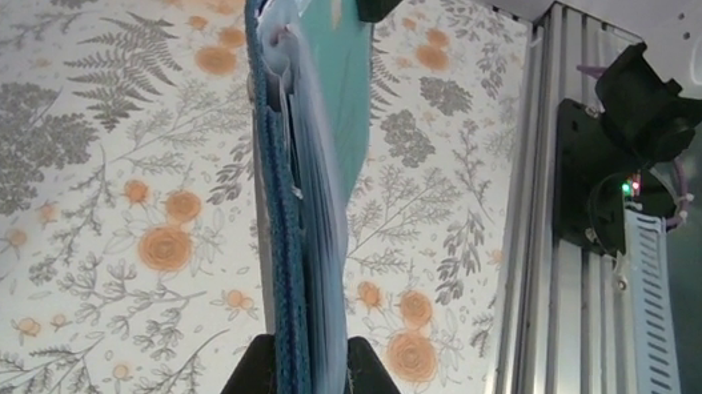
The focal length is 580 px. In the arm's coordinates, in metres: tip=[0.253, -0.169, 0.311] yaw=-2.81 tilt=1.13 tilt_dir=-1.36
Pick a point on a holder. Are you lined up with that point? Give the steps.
Holder: pixel (284, 136)
Where the gripper would land if lowered vertically: (313, 369)
Error right in the image ~ -0.012 m
Error up in the image ~ 0.020 m
Image right, in the arm's axes = (cos(yaw), sin(yaw)) = (cos(-2.81), sin(-2.81)) = (-0.946, -0.326)
Image up, in the arm's axes = (-sin(yaw), cos(yaw)) = (0.326, -0.946)
Move = error right * image right + error up * image up = -0.012 * (-0.946, -0.326) + 0.020 * (0.326, -0.946) = (0.018, -0.015) m
Target = tip + move = (0.253, -0.169) + (0.018, -0.015) = (0.271, -0.184) m
Length of the move = sqrt(0.018**2 + (-0.015)**2) = 0.023 m
Lined up (within 0.02 m)? 0.023 >= 0.02, so no
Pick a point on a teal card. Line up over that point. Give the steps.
Teal card: pixel (341, 69)
Where the gripper would land if lowered vertically: (313, 369)
Error right in the image ~ 0.008 m
Error up in the image ~ 0.075 m
Image right, in the arm's axes = (cos(yaw), sin(yaw)) = (cos(-2.81), sin(-2.81)) = (-0.946, -0.326)
Image up, in the arm's axes = (-sin(yaw), cos(yaw)) = (0.326, -0.946)
Move = error right * image right + error up * image up = 0.008 * (-0.946, -0.326) + 0.075 * (0.326, -0.946) = (0.017, -0.074) m
Target = tip + move = (0.253, -0.169) + (0.017, -0.074) = (0.270, -0.243) m
Length of the move = sqrt(0.017**2 + (-0.074)**2) = 0.076 m
Lined up before moving (within 0.02 m)? 0.076 >= 0.02, so no
